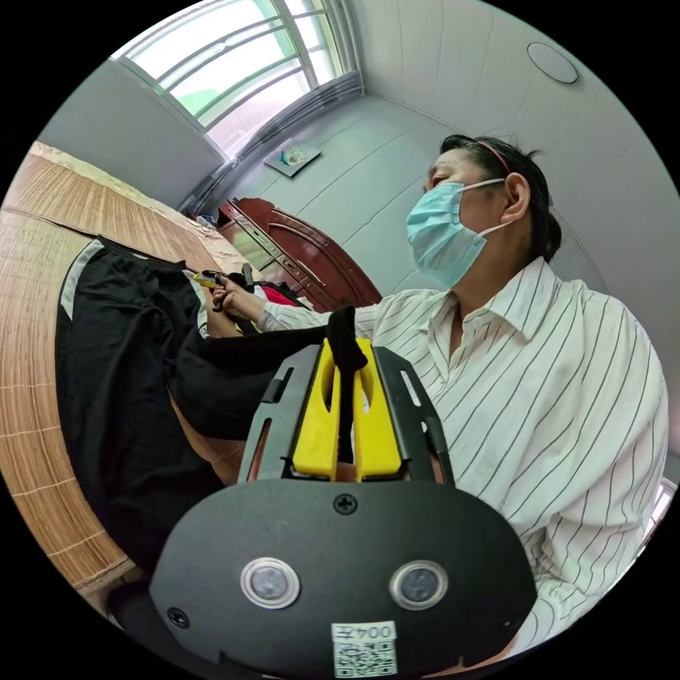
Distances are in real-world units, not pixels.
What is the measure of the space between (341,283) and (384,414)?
1.755 metres

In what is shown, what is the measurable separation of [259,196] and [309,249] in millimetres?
1066

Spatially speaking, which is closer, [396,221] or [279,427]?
[279,427]

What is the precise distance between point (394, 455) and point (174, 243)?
1313 mm

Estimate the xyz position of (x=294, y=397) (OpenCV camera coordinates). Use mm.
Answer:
(-19, 23, 82)

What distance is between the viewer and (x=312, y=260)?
1.789 metres

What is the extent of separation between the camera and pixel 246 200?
6.297 feet

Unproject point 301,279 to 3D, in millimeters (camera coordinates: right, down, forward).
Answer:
(-312, -496, 1634)

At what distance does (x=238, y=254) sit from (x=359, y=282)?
1.080 metres

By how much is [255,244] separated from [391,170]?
1605 millimetres

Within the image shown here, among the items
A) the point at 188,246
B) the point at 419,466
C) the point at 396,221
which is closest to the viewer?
the point at 419,466

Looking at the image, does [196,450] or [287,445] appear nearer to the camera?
[287,445]

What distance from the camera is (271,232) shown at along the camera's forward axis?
186.0 centimetres

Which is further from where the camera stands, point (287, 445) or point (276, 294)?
point (276, 294)

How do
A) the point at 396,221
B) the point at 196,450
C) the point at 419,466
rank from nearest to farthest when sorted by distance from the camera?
the point at 419,466
the point at 196,450
the point at 396,221

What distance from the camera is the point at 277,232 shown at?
1.855 metres

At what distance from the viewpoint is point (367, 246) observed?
1795 mm

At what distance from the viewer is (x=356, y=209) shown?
5.896 ft

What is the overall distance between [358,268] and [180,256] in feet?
4.509

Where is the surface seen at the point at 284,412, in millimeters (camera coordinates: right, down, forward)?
(-22, 28, 76)

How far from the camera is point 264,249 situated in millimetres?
1679

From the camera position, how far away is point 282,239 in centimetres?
184.1

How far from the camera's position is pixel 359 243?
1.803m
